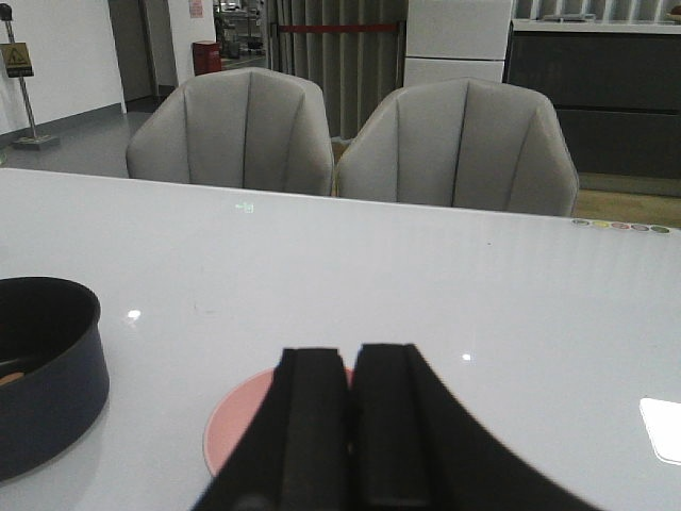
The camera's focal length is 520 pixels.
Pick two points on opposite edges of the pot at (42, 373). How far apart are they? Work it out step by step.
Real size: about 15.8 cm
Opposite edges: (54, 278), (54, 456)
Size in the image = 456 - 278 = 178 px
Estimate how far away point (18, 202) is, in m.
0.91
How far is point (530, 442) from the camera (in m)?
0.42
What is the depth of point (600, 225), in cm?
80.9
